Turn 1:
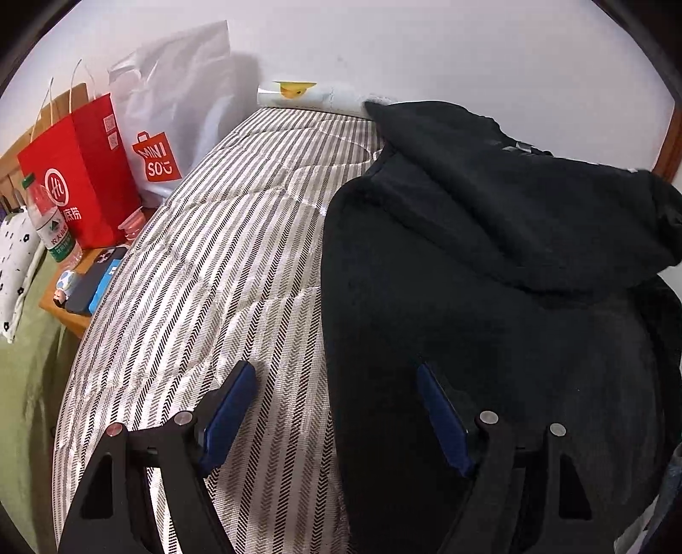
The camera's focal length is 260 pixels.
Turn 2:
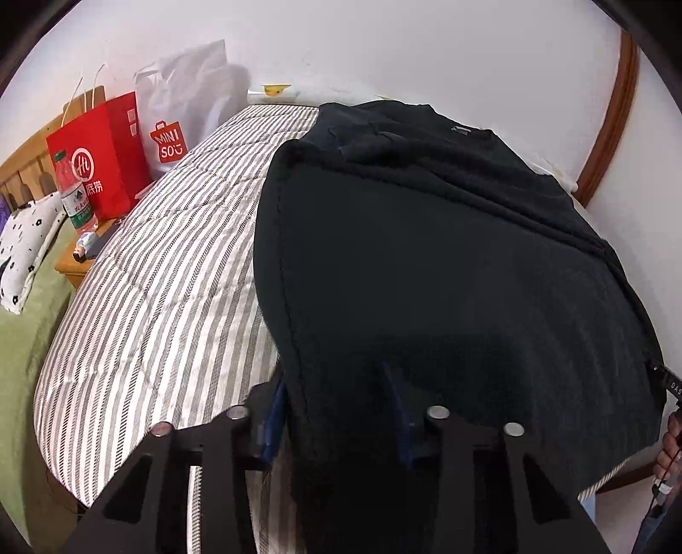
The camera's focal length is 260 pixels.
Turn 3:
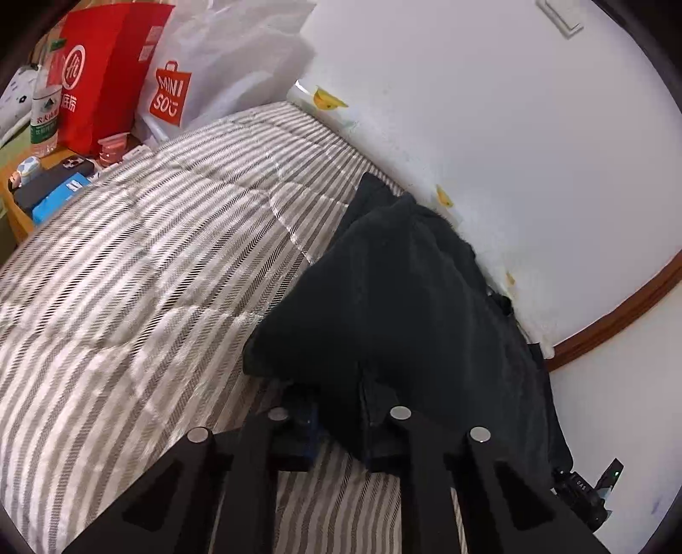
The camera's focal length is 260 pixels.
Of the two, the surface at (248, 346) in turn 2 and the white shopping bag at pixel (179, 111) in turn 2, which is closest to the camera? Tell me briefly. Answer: The surface at (248, 346) in turn 2 is in front.
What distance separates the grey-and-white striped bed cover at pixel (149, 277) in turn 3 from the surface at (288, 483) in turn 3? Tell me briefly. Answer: They're about 11.8 cm apart.
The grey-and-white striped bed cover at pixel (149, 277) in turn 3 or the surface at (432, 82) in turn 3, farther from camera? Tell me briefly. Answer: The surface at (432, 82) in turn 3 is further away.
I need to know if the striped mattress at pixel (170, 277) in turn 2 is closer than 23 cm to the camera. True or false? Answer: True
